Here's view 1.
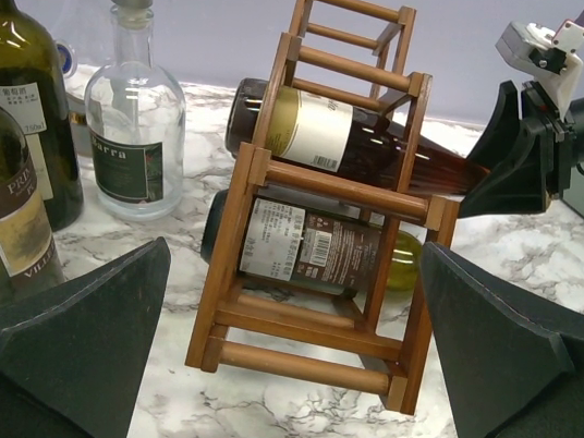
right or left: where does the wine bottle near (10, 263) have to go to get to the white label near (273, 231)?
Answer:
right
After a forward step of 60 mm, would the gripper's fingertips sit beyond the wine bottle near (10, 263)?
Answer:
no
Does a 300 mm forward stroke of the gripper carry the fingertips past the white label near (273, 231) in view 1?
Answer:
yes
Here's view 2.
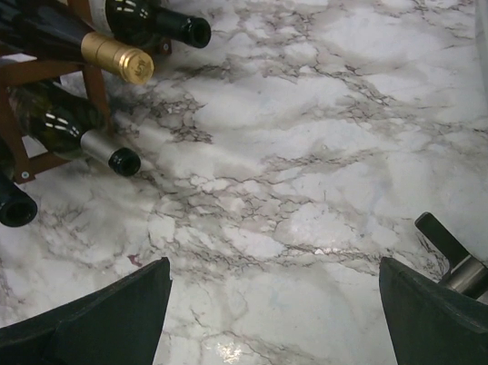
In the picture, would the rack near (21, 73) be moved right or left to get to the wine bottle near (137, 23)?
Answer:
right
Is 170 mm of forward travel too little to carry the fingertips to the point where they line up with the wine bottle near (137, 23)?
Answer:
yes
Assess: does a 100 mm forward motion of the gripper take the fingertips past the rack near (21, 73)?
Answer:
no
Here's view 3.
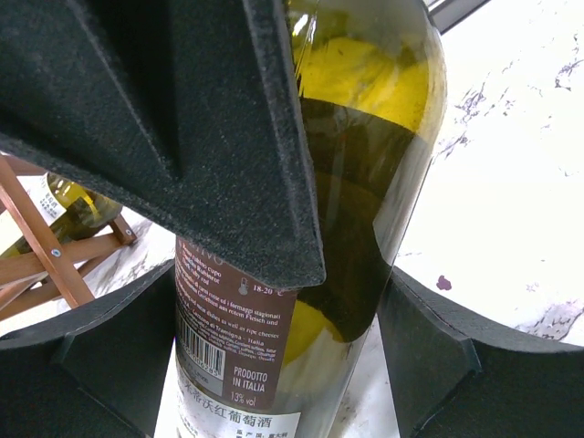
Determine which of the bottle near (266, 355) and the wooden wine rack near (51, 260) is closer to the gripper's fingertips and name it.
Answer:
bottle
